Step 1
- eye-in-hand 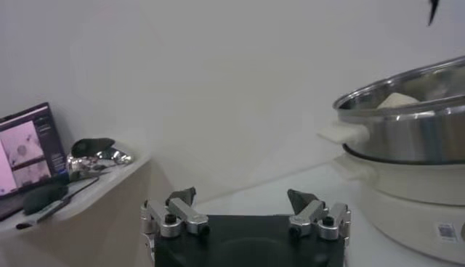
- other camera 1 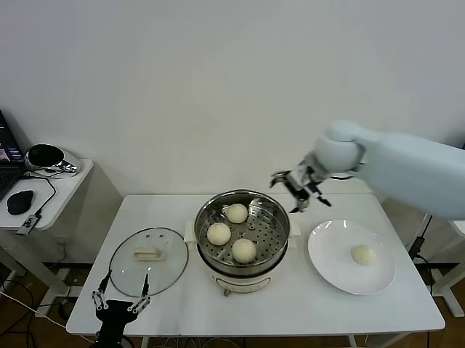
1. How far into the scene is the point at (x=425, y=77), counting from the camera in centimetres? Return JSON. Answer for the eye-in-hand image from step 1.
{"value_cm": 43.7}
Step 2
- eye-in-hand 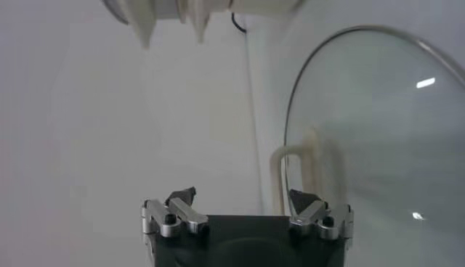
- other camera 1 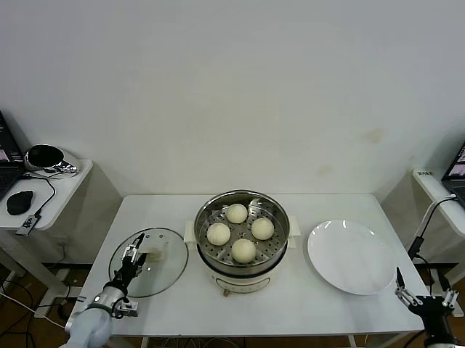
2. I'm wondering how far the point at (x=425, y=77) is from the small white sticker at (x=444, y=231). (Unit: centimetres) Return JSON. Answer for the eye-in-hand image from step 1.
{"value_cm": 28.8}
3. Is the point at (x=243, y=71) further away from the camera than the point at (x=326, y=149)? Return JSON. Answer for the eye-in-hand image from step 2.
{"value": true}
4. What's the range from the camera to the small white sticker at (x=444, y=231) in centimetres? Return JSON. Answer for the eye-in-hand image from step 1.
{"value_cm": 28.2}
